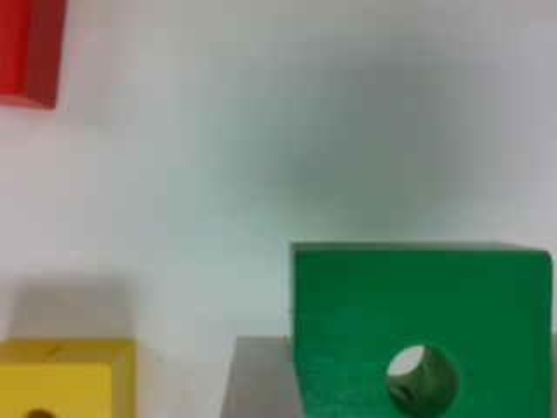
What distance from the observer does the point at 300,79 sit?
0.670ft

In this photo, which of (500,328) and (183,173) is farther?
(183,173)

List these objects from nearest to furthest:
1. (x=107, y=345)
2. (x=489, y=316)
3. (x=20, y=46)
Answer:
(x=489, y=316), (x=20, y=46), (x=107, y=345)

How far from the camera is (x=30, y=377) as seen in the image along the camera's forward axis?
0.179 m

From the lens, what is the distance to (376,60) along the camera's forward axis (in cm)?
20.4

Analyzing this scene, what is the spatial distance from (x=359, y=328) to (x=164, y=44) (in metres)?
0.140

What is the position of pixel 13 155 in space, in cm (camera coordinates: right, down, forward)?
(-10.1, -2.0, 20.4)

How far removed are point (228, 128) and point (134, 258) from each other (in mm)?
62

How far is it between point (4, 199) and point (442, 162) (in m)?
0.168

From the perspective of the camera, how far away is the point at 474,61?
0.205 metres

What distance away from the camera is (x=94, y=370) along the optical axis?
179mm

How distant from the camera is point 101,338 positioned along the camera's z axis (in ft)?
0.680

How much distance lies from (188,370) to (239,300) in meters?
0.033

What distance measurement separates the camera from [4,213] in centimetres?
20.5

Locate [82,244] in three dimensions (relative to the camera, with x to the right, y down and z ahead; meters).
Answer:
(-0.076, 0.014, 0.206)

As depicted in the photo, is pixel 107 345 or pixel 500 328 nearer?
pixel 500 328

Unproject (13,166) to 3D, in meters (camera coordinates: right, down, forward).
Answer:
(-0.101, -0.016, 0.205)

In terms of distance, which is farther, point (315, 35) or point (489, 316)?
point (315, 35)

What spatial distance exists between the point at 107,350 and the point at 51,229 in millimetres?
52

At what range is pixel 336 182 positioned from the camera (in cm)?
20.6

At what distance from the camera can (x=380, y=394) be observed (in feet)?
0.364

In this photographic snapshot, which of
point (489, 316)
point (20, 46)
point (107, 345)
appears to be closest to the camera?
point (489, 316)

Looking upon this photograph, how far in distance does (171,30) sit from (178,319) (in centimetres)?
11.1
